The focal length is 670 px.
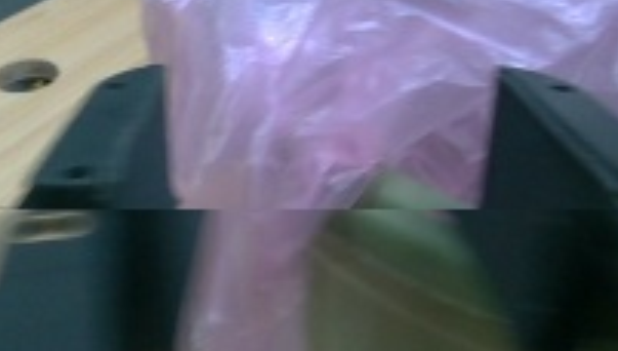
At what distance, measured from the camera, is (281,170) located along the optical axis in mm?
128

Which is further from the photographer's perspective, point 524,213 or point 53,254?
point 524,213

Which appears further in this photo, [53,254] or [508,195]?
[508,195]

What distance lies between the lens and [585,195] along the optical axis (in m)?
0.09

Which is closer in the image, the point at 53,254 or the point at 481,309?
the point at 53,254

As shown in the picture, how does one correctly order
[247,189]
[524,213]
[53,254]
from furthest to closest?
[247,189]
[524,213]
[53,254]

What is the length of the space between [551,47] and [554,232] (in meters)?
0.07

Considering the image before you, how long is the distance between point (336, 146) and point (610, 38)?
69 mm

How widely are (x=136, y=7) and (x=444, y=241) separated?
1.759 ft

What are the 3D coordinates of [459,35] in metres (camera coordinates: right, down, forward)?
(0.032, -0.030, 0.141)

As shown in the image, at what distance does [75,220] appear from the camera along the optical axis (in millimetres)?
73

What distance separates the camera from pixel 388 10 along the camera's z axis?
146 mm

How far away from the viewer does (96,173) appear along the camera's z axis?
0.08 m

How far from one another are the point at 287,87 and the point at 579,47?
0.207 ft

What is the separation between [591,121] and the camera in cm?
9.3

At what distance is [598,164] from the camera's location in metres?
0.08

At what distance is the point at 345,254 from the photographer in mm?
129

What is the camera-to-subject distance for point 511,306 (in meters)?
0.10

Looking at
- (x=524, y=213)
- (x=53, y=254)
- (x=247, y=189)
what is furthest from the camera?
(x=247, y=189)

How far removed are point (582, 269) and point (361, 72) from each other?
0.07m

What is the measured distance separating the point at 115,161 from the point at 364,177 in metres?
0.06

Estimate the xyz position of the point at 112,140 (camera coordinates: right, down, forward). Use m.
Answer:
(-0.025, -0.005, 0.085)

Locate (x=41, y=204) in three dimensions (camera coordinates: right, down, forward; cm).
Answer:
(-3.1, 0.3, 7.5)
